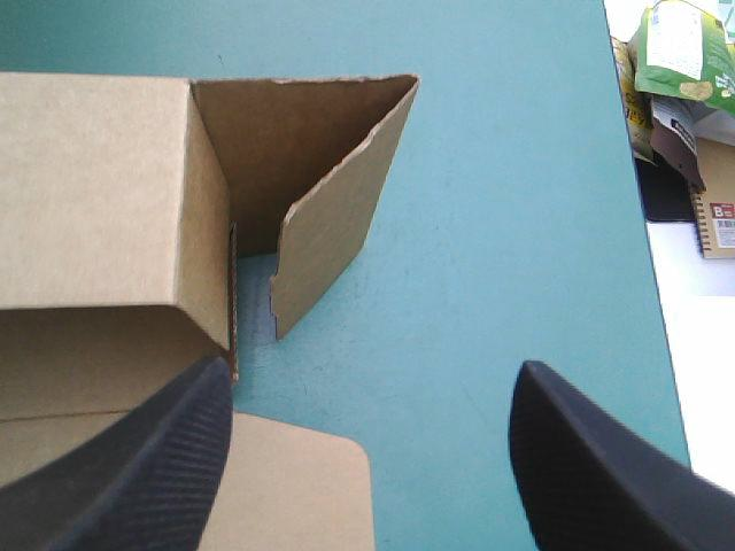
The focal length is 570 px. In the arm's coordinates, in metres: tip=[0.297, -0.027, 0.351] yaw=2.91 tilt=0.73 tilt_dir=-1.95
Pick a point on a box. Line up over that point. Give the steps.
Box: pixel (131, 175)
Going straight down, the gripper lands at: (310, 439)
Gap right in the picture ≈ -0.082 m
Gap up in the picture ≈ 0.087 m
Picture right, in the arm's axes = (cos(yaw), sin(yaw)) = (cos(2.91), sin(2.91)) = (-0.973, 0.230)
Picture up, in the arm's axes = (-sin(yaw), cos(yaw)) = (-0.230, -0.973)
Move = gap right · picture right + gap up · picture up = -0.082 · (-0.973, 0.230) + 0.087 · (-0.230, -0.973) = (0.060, -0.104) m
Goal = tip + move = (0.297, -0.027) + (0.060, -0.104) = (0.357, -0.131) m
Length of the move = √(0.060² + (-0.104)²) = 0.120 m
Already lined up (within 0.02 m)? 0.120 ≥ 0.02, so no
